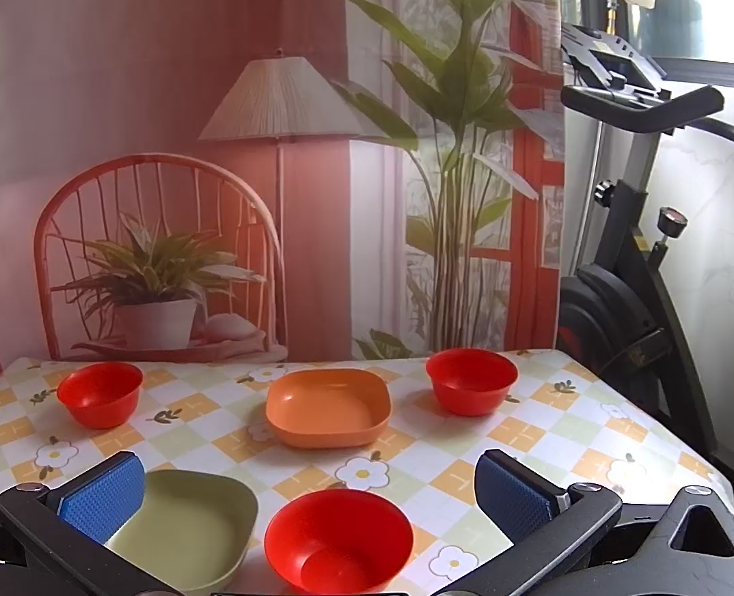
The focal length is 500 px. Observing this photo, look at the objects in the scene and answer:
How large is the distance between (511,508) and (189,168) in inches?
28.58

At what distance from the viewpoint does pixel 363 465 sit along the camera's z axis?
0.53 metres

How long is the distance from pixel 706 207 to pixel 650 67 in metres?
0.33

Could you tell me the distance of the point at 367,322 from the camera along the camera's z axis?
893mm

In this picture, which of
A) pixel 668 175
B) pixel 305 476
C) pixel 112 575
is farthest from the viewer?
pixel 668 175

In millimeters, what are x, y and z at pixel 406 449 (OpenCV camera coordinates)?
(46, 170, 561)

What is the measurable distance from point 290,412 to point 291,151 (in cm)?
39.2

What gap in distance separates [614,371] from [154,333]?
83.0cm

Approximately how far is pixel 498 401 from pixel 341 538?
10.89 inches

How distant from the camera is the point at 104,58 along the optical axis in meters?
0.62

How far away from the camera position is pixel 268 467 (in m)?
0.53

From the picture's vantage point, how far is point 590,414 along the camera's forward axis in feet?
2.03

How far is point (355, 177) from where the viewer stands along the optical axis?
797mm

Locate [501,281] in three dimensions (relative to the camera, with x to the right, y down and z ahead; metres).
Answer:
(0.243, -0.031, 0.902)

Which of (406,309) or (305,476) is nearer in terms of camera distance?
(305,476)

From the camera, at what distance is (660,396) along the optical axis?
2.771 ft

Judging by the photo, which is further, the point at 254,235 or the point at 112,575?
the point at 254,235

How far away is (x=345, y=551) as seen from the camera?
409 millimetres

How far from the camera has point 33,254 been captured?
702mm

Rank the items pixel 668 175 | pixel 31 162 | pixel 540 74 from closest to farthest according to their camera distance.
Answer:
pixel 31 162 → pixel 540 74 → pixel 668 175

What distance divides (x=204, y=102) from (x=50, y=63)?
0.830 feet

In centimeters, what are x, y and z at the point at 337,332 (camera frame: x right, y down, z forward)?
(-5.2, 6.0, 89.2)

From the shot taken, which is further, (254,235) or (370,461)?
(254,235)
